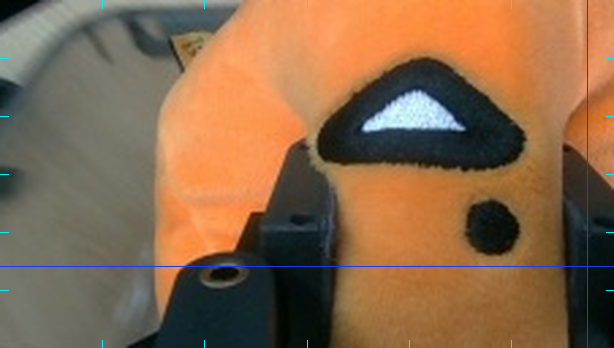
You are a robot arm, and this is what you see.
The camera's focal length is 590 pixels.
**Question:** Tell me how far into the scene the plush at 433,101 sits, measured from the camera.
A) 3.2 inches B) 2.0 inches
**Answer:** A

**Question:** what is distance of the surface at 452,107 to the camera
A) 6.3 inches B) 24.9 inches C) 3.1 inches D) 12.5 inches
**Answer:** C

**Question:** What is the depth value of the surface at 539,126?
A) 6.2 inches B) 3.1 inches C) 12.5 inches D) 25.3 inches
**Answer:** B

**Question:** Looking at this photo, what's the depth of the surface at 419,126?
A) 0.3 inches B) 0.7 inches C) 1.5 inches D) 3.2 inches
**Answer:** D

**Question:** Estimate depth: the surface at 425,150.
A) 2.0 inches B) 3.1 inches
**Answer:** B

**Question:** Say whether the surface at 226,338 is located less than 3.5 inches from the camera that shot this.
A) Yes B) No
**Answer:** A

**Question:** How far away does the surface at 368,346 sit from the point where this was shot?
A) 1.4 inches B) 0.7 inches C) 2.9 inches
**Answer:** C

